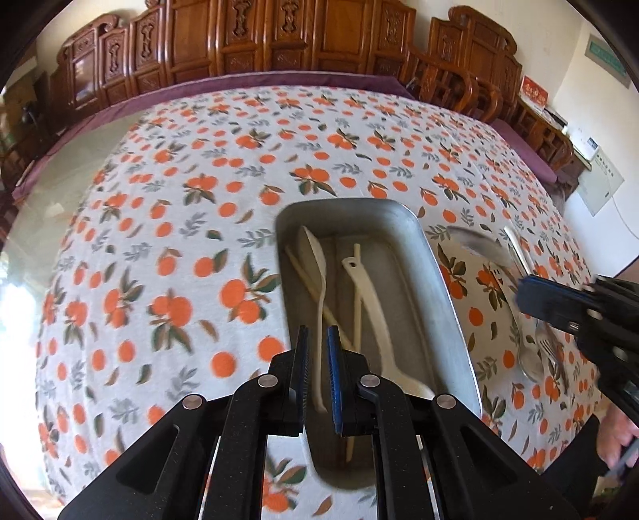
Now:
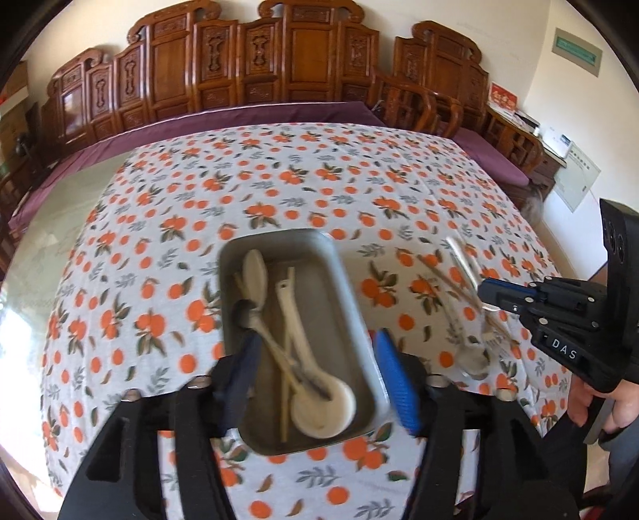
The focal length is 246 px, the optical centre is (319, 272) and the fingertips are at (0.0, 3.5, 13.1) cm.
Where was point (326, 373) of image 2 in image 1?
[405, 375]
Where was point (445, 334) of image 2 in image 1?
[508, 332]
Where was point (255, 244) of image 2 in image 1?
[316, 212]
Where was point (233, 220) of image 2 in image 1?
[277, 183]
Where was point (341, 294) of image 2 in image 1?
[422, 279]
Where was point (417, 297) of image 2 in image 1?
[484, 289]
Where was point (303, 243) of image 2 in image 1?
[373, 215]
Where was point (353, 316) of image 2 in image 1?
[439, 306]
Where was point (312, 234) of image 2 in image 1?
[385, 205]
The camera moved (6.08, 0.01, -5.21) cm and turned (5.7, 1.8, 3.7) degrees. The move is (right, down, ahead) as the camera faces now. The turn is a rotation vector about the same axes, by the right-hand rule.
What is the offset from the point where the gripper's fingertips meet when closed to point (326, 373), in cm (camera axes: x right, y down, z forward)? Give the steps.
In image 1: (405, 375)
Lens distortion: too large to triangulate
Estimated depth ~ 21.6 cm
Right of the camera ~ 0.6 cm
Down from the camera ~ 9.4 cm
From the fingertips = (right, down, depth) - fingertips = (0.6, 9.4, 21.6) - (0.0, 3.5, 13.1) = (0.6, 5.9, 8.5) cm
Is that point where the fingertips would close? no
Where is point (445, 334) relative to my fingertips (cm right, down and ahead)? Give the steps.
In image 1: (508, 332)
Lens distortion: too large to triangulate
Estimated depth ~ 26.5 cm
Right of the camera ~ 15.4 cm
Down from the camera ~ 7.5 cm
From the fingertips = (right, down, depth) - fingertips = (15.4, 7.5, 26.5) - (0.0, 3.5, 13.1) = (15.4, 4.0, 13.4) cm
Is that point where the fingertips would close? no
